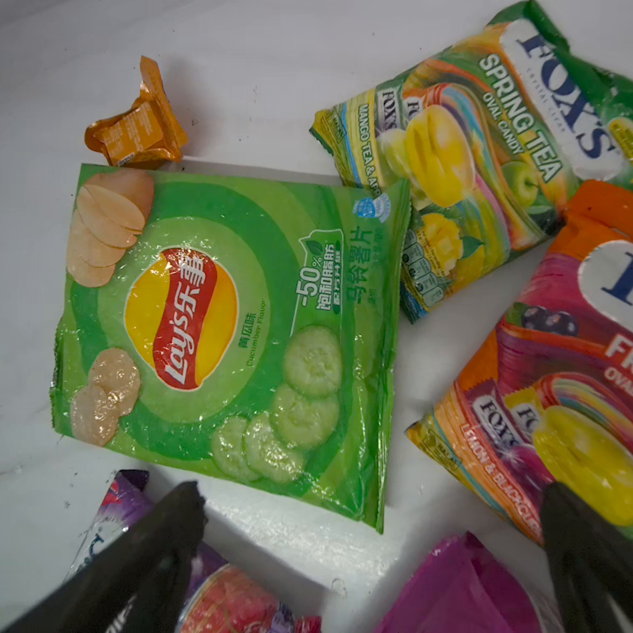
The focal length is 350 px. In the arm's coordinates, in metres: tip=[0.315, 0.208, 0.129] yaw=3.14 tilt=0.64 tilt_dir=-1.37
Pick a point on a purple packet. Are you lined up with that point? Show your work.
Purple packet: pixel (460, 594)
Spot straight below the gripper: (401, 430)
Error right in the picture ≈ 0.028 m
Error up in the picture ≈ -0.054 m
Picture right, in the arm's axes = (cos(yaw), sin(yaw)) = (cos(3.14), sin(3.14)) = (-1.000, 0.002)
Picture up, in the arm's axes = (-sin(yaw), cos(yaw)) = (-0.002, -1.000)
Move = error right * picture right + error up * picture up = 0.028 * (-1.000, 0.002) + (-0.054) * (-0.002, -1.000) = (-0.028, 0.054) m
Goal = tip + move = (0.315, 0.208) + (-0.028, 0.054) = (0.287, 0.262) m
Distance to move = sqrt((-0.028)^2 + 0.054^2) = 0.061 m
Lined up (within 0.02 m)? 0.061 >= 0.02, so no
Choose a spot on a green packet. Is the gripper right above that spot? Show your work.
Green packet: pixel (224, 341)
Spot straight below the gripper: (401, 430)
Error right in the picture ≈ -0.100 m
Error up in the picture ≈ 0.048 m
Picture right, in the arm's axes = (cos(yaw), sin(yaw)) = (cos(3.14), sin(3.14)) = (-1.000, 0.002)
Picture up, in the arm's axes = (-sin(yaw), cos(yaw)) = (-0.002, -1.000)
Move = error right * picture right + error up * picture up = -0.100 * (-1.000, 0.002) + 0.048 * (-0.002, -1.000) = (0.100, -0.048) m
Goal = tip + move = (0.315, 0.208) + (0.100, -0.048) = (0.415, 0.160) m
Distance to move = sqrt(0.100^2 + (-0.048)^2) = 0.111 m
Lined up (within 0.02 m)? 0.111 >= 0.02, so no
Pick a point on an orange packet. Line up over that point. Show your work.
Orange packet: pixel (140, 139)
Spot straight below the gripper: (401, 430)
Error right in the picture ≈ -0.170 m
Error up in the picture ≈ 0.173 m
Picture right, in the arm's axes = (cos(yaw), sin(yaw)) = (cos(3.14), sin(3.14)) = (-1.000, 0.002)
Picture up, in the arm's axes = (-sin(yaw), cos(yaw)) = (-0.002, -1.000)
Move = error right * picture right + error up * picture up = -0.170 * (-1.000, 0.002) + 0.173 * (-0.002, -1.000) = (0.170, -0.173) m
Goal = tip + move = (0.315, 0.208) + (0.170, -0.173) = (0.485, 0.035) m
Distance to move = sqrt(0.170^2 + (-0.173)^2) = 0.243 m
Lined up before moving (within 0.02 m)? 0.243 >= 0.02, so no
